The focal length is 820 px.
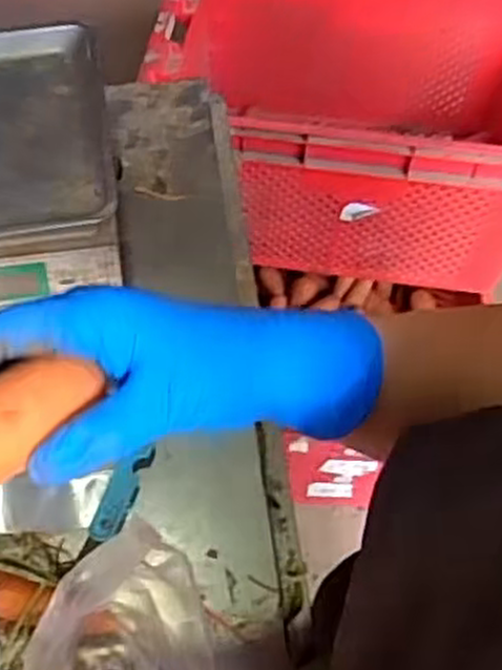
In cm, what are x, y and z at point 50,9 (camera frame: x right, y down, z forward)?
(-57.8, -93.7, 232.1)

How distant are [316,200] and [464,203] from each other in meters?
0.202

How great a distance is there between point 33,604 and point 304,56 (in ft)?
3.611

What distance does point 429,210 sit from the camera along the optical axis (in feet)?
3.945

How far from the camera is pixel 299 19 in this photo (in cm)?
135.7

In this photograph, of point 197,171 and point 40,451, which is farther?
point 197,171

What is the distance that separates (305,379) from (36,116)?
410mm

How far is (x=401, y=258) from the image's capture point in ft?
4.186

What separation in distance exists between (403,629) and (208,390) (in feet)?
0.369

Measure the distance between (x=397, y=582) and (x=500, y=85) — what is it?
4.234 feet

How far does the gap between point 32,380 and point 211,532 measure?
1.068ft

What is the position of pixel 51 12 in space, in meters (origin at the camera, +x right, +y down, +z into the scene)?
(-0.575, -0.932, 2.322)

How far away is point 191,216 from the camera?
2.547 ft

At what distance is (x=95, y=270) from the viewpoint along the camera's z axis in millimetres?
628

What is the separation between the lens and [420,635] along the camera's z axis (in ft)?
0.893

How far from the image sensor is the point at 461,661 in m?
0.249

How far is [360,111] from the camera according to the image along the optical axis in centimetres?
147.9

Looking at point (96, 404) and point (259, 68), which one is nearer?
point (96, 404)

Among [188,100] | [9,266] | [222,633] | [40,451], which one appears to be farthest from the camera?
[188,100]

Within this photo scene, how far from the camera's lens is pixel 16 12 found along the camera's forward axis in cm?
225.8

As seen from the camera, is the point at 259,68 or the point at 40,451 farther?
the point at 259,68

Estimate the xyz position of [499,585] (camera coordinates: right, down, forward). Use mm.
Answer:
(71, 72, 248)

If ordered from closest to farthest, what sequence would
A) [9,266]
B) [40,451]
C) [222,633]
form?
[40,451] < [222,633] < [9,266]
